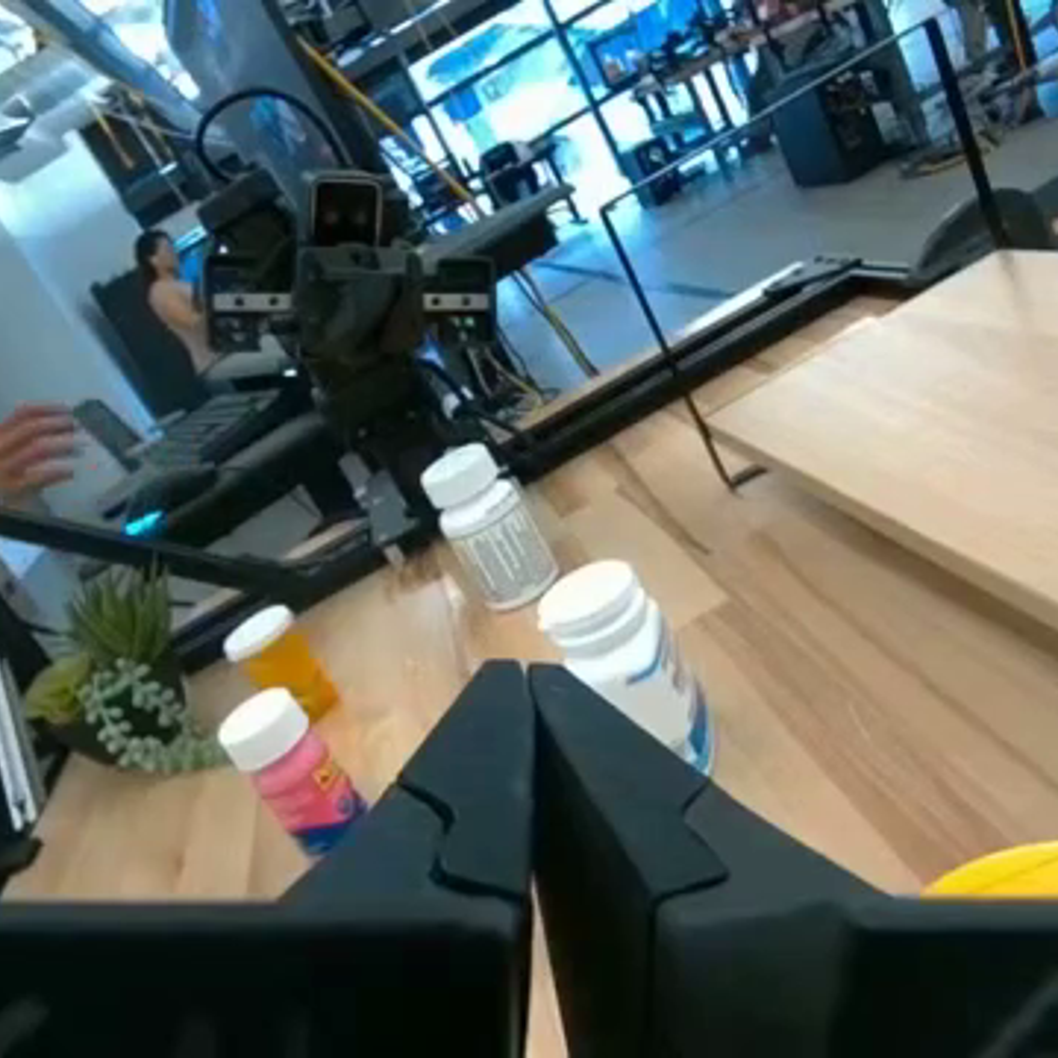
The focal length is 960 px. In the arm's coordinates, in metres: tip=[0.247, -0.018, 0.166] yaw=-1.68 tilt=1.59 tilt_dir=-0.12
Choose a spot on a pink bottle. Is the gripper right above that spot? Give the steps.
Pink bottle: pixel (277, 750)
Going straight down, the gripper lands: below the picture
Gap right in the picture ≈ -0.159 m
Gap up in the picture ≈ 0.273 m
Picture right, in the arm's axes = (cos(yaw), sin(yaw)) = (cos(-1.68), sin(-1.68)) = (-0.109, -0.994)
Picture up, in the arm's axes = (-sin(yaw), cos(yaw)) = (0.994, -0.109)
Move = gap right · picture right + gap up · picture up = -0.159 · (-0.109, -0.994) + 0.273 · (0.994, -0.109) = (0.289, 0.128) m
New position = tip + move = (0.247, -0.018) + (0.289, 0.128) = (0.536, 0.110) m
Distance to move = √(0.289² + 0.128²) = 0.316 m
Lined up (within 0.02 m)? 0.316 ≥ 0.02, so no
